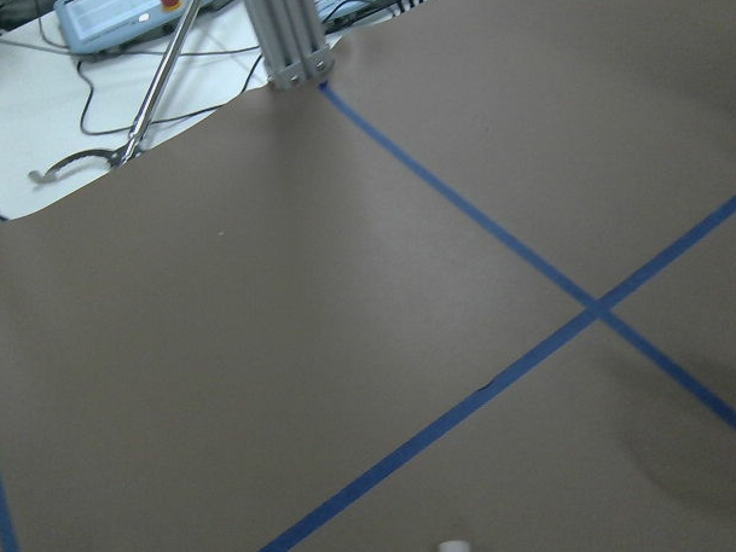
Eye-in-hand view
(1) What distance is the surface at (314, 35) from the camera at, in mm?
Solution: Roughly 552mm.
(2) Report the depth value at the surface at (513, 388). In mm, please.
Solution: Approximately 359mm.
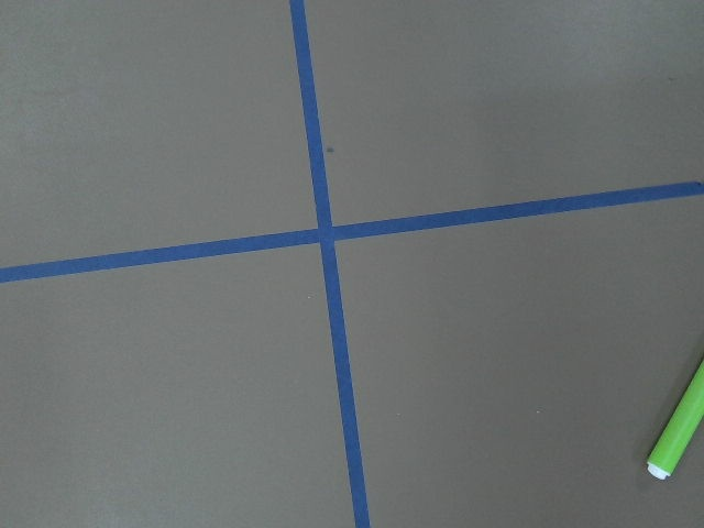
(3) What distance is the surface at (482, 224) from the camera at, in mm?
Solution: Roughly 361mm.
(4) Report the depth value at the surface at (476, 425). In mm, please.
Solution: Approximately 357mm.
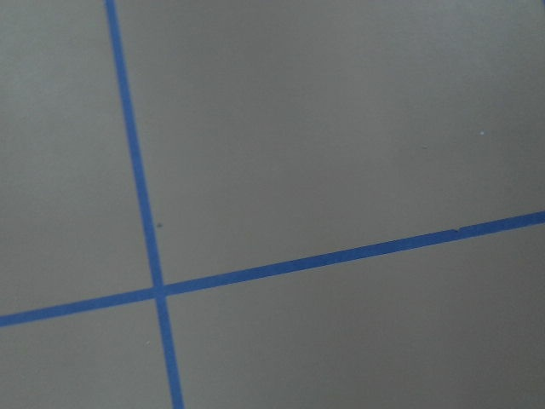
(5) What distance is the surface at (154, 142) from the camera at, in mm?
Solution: Roughly 377mm.
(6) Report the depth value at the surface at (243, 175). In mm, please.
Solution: Approximately 376mm.
